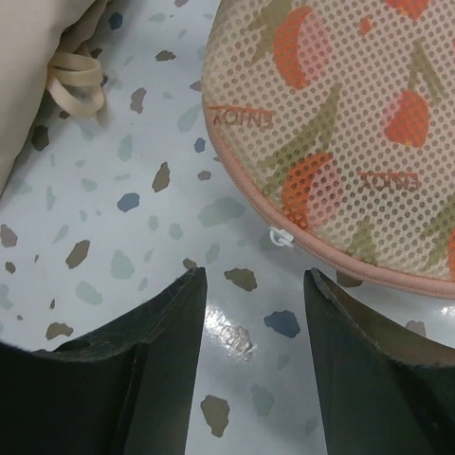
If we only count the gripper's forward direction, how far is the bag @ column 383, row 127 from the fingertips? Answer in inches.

1.2 in

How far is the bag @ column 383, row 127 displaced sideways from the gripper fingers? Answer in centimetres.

4.6 cm to the right

